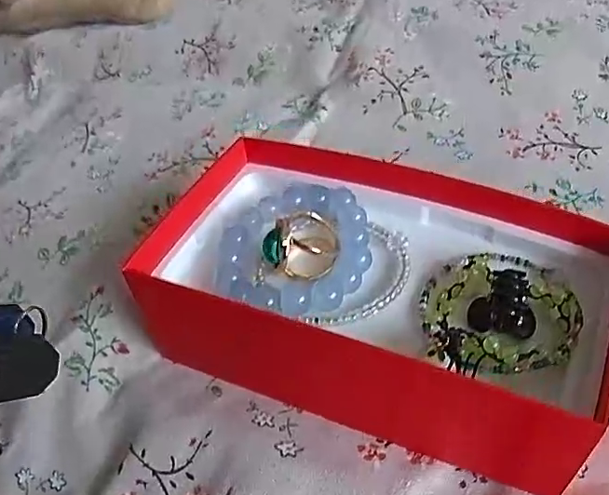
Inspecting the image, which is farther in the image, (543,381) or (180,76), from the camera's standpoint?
(180,76)

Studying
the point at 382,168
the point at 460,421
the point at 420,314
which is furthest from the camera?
the point at 382,168

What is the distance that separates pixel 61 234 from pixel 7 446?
13.4 centimetres

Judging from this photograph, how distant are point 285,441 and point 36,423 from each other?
112mm

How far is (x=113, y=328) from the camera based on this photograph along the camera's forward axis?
0.836ft

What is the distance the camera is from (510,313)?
0.652ft

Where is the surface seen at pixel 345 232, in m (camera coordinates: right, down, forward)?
(0.017, -0.006, 0.233)

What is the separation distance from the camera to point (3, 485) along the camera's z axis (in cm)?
20.4

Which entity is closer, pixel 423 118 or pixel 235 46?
pixel 423 118

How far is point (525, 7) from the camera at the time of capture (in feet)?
1.290

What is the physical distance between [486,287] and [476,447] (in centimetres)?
6.2

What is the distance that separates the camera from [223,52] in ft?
1.433

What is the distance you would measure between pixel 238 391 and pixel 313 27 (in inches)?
11.53

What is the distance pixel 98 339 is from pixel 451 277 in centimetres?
15.8

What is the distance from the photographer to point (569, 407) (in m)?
0.166

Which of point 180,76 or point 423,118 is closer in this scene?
point 423,118

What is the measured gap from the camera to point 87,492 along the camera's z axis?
0.203 metres

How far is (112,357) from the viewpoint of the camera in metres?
0.248

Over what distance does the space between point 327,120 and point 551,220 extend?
180 mm

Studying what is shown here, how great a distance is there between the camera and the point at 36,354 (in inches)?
5.76

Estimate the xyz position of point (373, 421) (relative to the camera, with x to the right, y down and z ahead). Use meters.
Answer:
(0.025, 0.063, 0.201)

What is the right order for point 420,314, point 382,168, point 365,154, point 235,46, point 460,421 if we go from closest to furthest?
point 460,421
point 420,314
point 382,168
point 365,154
point 235,46

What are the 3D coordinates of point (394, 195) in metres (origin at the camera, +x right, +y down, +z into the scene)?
(0.038, -0.023, 0.245)
